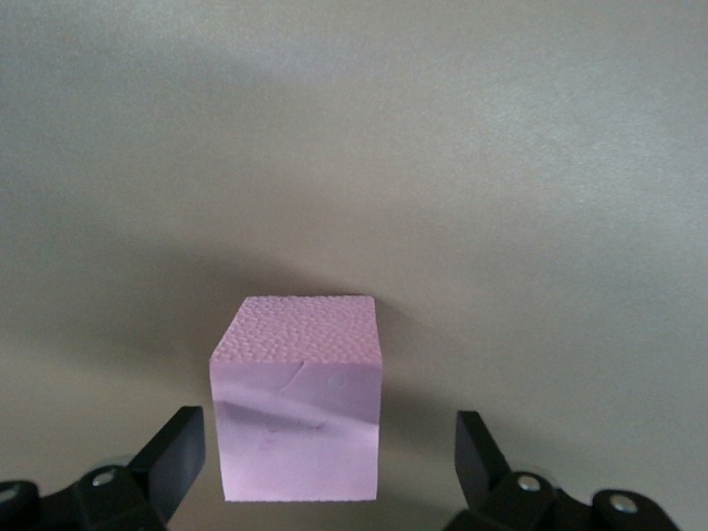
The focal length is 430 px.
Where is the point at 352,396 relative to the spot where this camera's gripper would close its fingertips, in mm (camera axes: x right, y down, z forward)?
(9, -19, -17)

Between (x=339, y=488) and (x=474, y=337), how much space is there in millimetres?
94

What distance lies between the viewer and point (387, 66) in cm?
16.8

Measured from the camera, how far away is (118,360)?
0.21 meters

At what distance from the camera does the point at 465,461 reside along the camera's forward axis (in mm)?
137

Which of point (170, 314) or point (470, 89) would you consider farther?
point (170, 314)

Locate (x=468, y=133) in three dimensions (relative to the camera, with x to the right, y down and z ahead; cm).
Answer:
(4.6, -5.7, 17.6)

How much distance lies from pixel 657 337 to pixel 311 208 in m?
0.18

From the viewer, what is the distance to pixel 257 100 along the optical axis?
171 mm

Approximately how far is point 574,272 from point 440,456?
11.9 centimetres

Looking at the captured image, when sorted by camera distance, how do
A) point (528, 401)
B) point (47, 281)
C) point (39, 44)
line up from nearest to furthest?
point (39, 44), point (47, 281), point (528, 401)

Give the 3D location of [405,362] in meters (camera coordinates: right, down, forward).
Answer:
(0.024, 0.046, 0.212)

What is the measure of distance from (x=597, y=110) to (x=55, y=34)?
0.706 feet

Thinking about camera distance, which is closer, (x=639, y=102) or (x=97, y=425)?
(x=639, y=102)

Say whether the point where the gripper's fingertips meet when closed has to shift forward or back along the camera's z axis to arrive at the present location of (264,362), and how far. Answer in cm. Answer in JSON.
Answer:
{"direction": "back", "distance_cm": 2.1}

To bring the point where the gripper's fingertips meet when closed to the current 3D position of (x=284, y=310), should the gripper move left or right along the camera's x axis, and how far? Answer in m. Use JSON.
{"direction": "left", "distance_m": 0.021}

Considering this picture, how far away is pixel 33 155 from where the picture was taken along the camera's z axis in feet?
0.58

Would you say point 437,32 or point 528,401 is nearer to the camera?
point 437,32

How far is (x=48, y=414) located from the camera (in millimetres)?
220

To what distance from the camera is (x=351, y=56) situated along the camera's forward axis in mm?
166

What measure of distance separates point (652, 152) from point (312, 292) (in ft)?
0.52

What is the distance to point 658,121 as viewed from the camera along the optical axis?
0.576ft

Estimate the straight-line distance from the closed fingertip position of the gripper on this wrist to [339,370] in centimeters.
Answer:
3.6

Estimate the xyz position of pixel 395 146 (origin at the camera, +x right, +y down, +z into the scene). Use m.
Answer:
(0.016, -0.051, 0.178)

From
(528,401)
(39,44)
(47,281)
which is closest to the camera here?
(39,44)

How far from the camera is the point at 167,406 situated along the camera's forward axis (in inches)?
8.64

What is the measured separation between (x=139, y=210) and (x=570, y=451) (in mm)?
250
